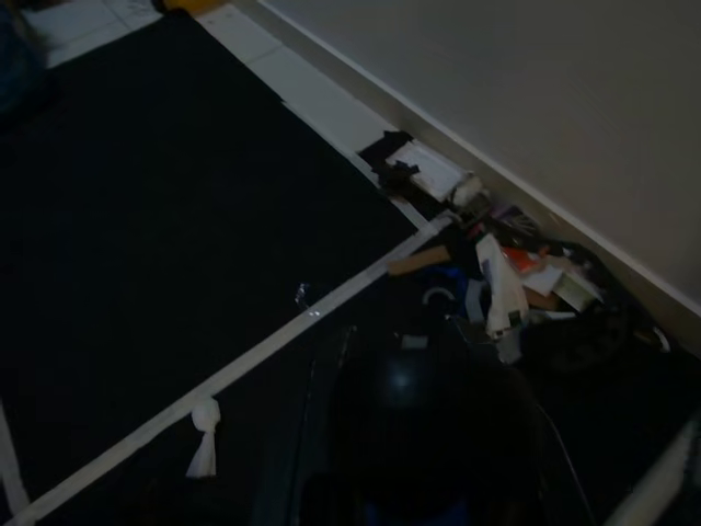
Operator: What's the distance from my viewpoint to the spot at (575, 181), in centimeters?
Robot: Estimated at 78.0 cm.
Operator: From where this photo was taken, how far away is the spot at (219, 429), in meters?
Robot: The camera is 0.800 m from the spot at (219, 429).
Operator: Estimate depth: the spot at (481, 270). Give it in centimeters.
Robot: Approximately 89.5 cm.
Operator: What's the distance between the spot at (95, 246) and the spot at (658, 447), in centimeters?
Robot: Just about 118.7 cm.
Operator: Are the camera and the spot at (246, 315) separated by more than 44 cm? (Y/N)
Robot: Y
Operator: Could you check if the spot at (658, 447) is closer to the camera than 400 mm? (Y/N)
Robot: N
